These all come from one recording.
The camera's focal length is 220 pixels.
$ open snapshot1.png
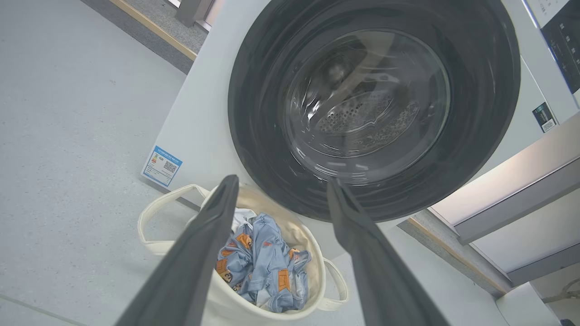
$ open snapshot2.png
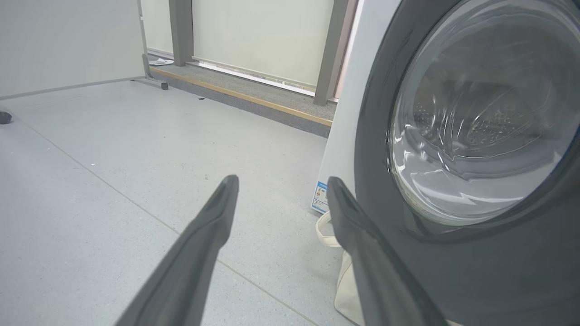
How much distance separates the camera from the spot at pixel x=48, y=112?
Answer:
119.8 cm
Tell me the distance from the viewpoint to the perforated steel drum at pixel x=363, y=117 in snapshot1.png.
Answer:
46.8 cm
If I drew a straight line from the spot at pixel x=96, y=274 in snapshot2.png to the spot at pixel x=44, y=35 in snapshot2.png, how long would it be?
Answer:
148.6 cm
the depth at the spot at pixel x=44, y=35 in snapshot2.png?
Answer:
117.5 cm
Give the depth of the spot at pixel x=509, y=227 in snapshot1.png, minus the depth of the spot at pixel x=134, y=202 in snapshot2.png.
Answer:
96.4 cm
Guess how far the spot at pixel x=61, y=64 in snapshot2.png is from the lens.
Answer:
129.0 cm
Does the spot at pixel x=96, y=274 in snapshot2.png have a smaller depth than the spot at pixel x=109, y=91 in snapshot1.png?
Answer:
yep
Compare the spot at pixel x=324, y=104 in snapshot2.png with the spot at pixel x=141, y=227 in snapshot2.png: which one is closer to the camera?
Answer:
the spot at pixel x=141, y=227 in snapshot2.png
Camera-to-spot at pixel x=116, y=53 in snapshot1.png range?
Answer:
88.7 cm
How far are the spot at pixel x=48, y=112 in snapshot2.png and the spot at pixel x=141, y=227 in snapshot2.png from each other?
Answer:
116.1 cm
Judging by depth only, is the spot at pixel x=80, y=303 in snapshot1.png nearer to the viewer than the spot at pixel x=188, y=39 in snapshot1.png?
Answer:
yep
